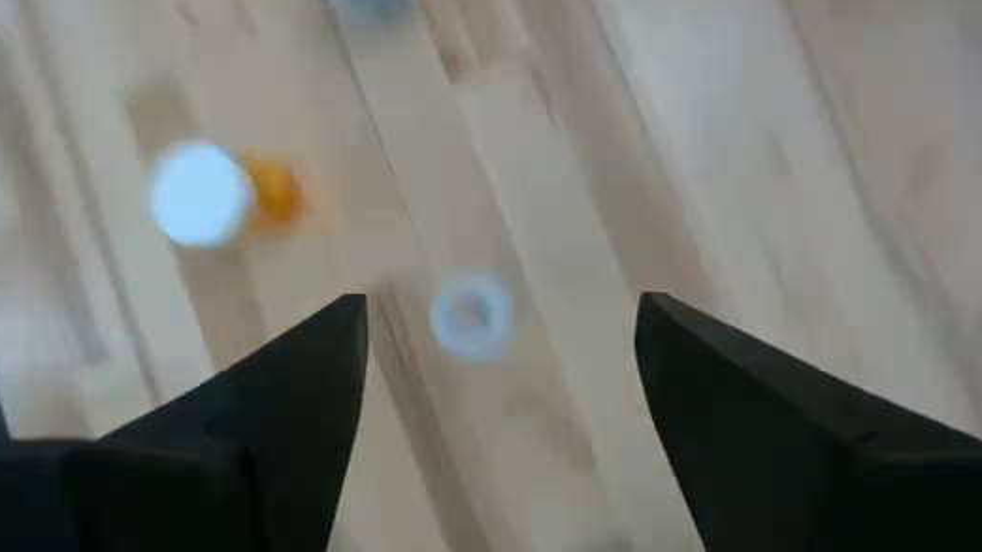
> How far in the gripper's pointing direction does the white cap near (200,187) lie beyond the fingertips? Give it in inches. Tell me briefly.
Something like 6.1 inches.
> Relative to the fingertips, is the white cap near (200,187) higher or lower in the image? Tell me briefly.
In the image, the white cap near (200,187) appears higher than the fingertips.
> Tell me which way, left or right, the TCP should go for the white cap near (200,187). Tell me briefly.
Left for the white cap near (200,187).
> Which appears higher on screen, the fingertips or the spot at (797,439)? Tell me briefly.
The fingertips are higher in the photo.
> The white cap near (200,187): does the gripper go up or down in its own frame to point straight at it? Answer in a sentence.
You'd move down.
